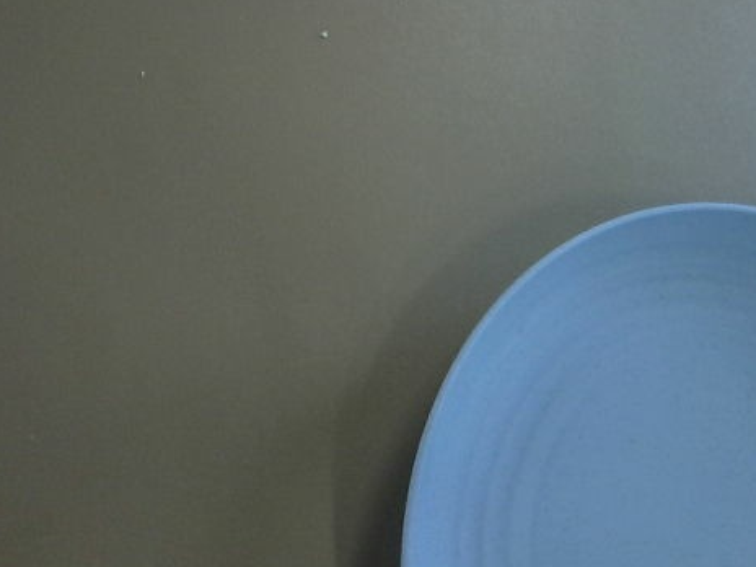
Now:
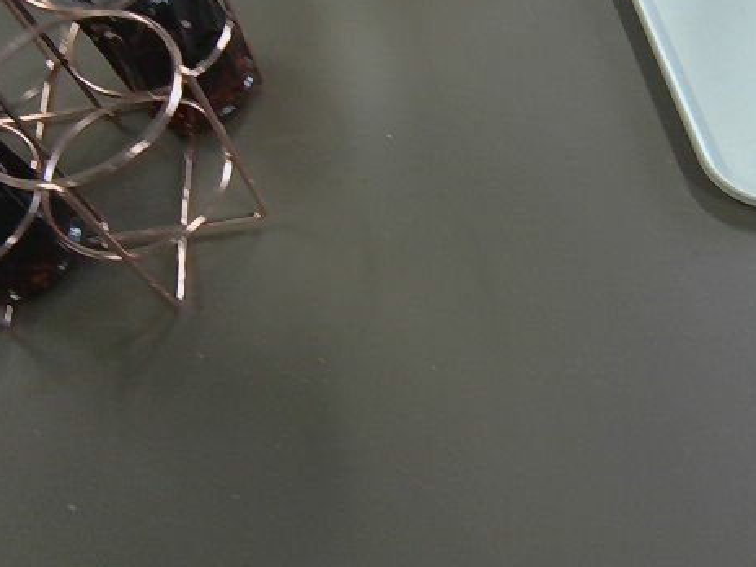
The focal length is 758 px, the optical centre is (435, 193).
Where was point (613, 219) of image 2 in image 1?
out of view
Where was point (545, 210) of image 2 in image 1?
out of view
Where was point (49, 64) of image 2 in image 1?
out of view
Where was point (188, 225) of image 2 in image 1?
out of view
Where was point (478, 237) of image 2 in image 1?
out of view
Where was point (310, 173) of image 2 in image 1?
out of view
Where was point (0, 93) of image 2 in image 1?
out of view
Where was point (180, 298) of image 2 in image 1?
out of view
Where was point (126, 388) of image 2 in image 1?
out of view
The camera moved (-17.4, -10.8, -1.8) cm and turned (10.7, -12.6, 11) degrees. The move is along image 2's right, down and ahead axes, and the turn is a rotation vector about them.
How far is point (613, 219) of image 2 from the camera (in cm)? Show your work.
In image 1: out of view, so can't triangulate
Depth by eye: about 37.8 cm
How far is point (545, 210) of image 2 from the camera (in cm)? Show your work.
In image 1: out of view, so can't triangulate
Depth by eye: about 38.3 cm
